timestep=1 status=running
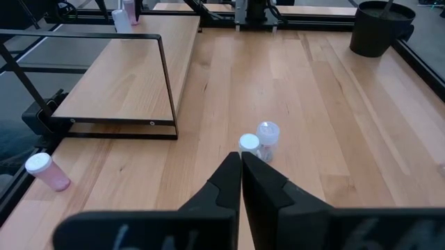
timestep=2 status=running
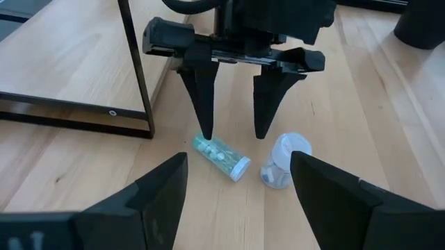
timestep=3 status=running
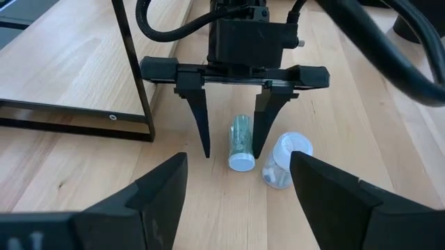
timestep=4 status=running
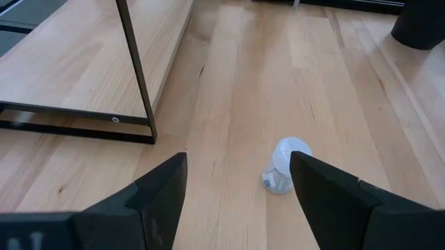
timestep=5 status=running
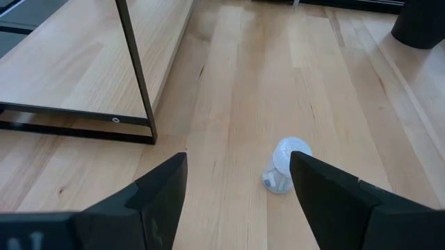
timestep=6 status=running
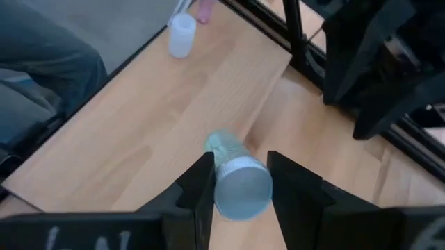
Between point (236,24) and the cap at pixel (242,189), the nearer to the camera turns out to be the cap at pixel (242,189).
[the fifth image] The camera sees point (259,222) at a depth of 0.217 m.
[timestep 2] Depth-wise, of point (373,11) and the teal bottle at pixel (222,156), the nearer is the teal bottle at pixel (222,156).
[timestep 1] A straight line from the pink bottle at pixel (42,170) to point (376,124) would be 0.528 m long.
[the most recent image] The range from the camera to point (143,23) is 1.339 m.
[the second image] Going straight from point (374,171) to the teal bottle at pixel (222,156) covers 0.181 m.
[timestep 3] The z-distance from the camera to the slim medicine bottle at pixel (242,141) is 0.239 m.
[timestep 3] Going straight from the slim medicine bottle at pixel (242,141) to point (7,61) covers 0.287 m.
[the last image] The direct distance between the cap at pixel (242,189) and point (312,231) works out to 0.033 m.
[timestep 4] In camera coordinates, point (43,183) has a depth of 0.225 m.
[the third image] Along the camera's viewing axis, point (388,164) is 0.263 m out.
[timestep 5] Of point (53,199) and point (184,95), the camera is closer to point (53,199).
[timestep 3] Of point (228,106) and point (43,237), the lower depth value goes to point (43,237).
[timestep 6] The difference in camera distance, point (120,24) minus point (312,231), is 1.235 m.
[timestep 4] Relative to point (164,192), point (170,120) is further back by 0.213 m.
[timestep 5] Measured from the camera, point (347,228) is 0.069 m away.
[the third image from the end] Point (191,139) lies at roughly 0.271 m from the camera.
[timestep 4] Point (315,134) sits 0.290 m from the camera.
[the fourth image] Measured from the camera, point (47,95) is 0.238 m away.
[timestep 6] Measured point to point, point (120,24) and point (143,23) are 0.137 m apart.
